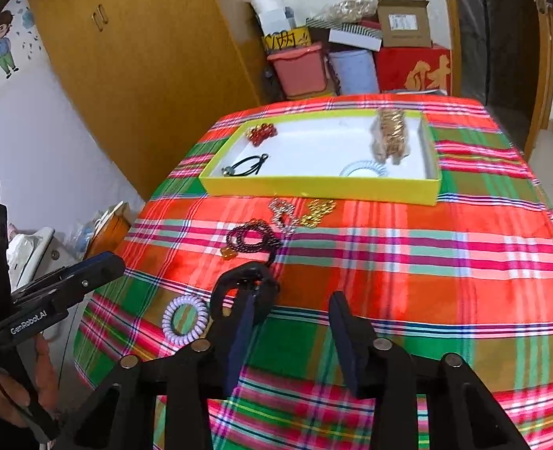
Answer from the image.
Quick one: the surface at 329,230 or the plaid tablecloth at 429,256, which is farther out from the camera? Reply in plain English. When the plaid tablecloth at 429,256 and the surface at 329,230 are compared by camera distance, the farther is the surface at 329,230.
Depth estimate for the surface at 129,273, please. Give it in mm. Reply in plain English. In this image, the depth of the surface at 129,273 is roughly 284 mm.
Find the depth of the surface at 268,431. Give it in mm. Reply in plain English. The camera sees the surface at 268,431 at a depth of 126 mm.
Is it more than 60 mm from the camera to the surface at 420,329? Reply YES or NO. YES
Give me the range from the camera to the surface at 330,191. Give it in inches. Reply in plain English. The distance from the camera to the surface at 330,191 is 9.6 in.
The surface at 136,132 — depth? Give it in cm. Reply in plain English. The range from the camera to the surface at 136,132 is 87.2 cm.
